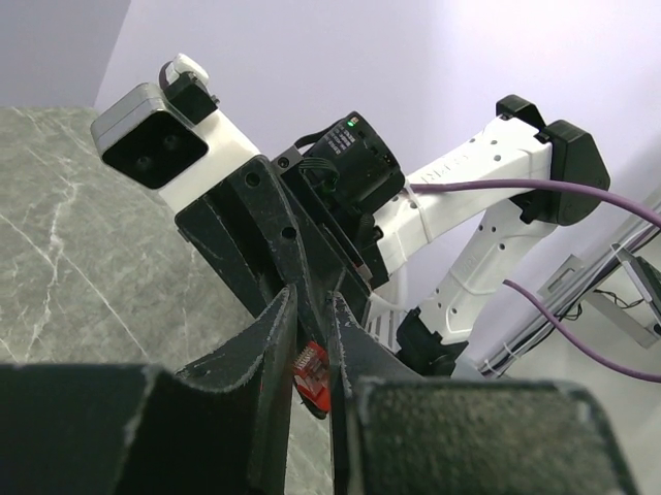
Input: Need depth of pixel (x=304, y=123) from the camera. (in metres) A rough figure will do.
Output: 0.78m
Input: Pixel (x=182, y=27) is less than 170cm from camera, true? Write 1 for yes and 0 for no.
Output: 1
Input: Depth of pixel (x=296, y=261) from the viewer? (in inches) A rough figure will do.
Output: 7in
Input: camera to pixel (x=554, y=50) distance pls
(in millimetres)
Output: 663mm
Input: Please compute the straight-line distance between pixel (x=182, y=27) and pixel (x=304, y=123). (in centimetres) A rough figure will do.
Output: 29cm
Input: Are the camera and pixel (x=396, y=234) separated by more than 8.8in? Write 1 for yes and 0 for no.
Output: 1
